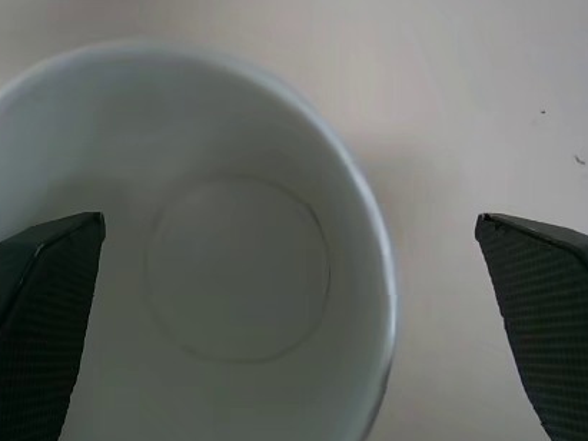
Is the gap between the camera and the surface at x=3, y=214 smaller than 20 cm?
yes
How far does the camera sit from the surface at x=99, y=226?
9 cm from the camera.
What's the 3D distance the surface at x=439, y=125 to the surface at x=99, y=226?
They're about 11 cm apart.
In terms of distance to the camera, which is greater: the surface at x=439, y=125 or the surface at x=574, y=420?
The surface at x=439, y=125, it's more distant.
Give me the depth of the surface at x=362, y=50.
Somewhere near 17 cm.
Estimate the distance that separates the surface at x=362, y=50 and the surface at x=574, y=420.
I get 12 cm.
